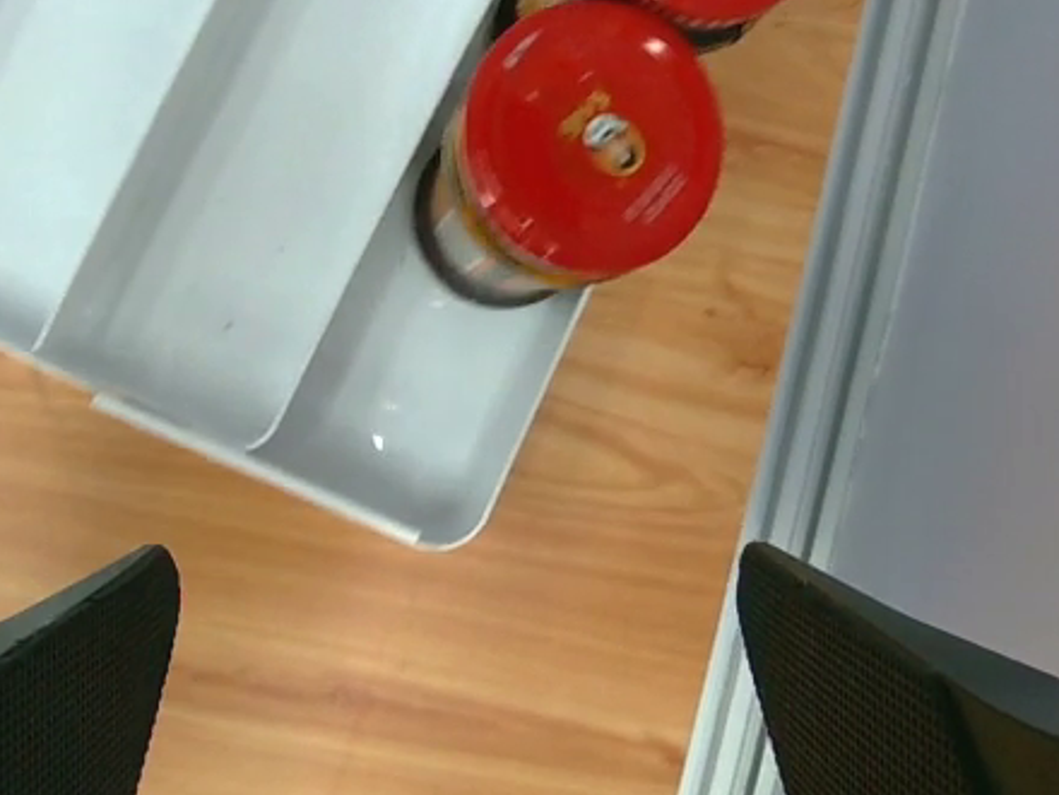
Input: Which of the red lid seen at (590, 133) and the white divided tray is at the front, depth-wise?
Output: red lid
Input: will need to grip the red lid seen at (590, 133), how wide is it
(in mm) Digits only.
Output: 64
Input: How far apart are the red lid seen at (590, 133) and the white divided tray seen at (109, 116) in real space, point to point (mm)? Digits only.
Output: 194
